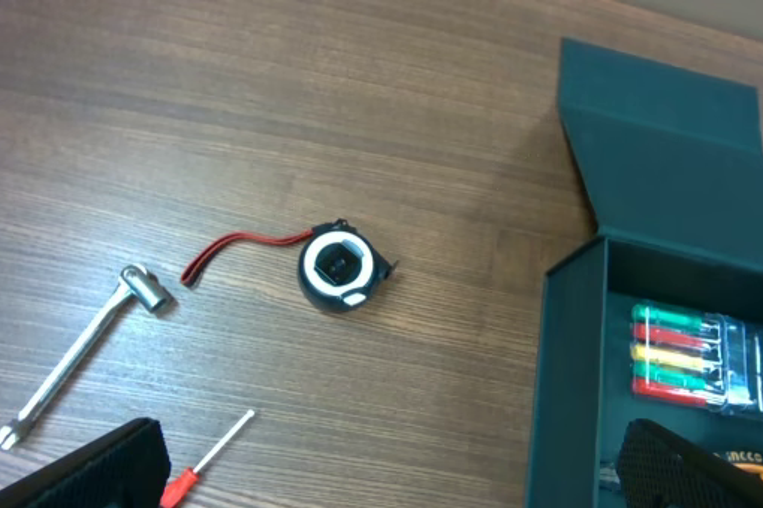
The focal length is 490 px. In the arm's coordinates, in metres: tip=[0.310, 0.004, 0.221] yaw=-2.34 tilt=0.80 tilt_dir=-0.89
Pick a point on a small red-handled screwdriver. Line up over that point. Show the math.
Small red-handled screwdriver: at (178, 487)
Going straight down, the gripper lands at: (348, 441)
Error right in the picture ~ -0.100 m
Error up in the picture ~ -0.027 m
Picture right, in the arm's axes = (cos(yaw), sin(yaw)) = (cos(-2.34), sin(-2.34)) = (-0.696, -0.718)
Picture up, in the arm's axes = (-sin(yaw), cos(yaw)) = (0.718, -0.696)
Move = error right * picture right + error up * picture up = -0.100 * (-0.696, -0.718) + (-0.027) * (0.718, -0.696) = (0.050, 0.091) m
Goal = tip + move = (0.310, 0.004) + (0.050, 0.091) = (0.360, 0.095) m
Length of the move = sqrt(0.050**2 + 0.091**2) = 0.104 m
Lined up already (within 0.02 m)? 0.104 >= 0.02, so no
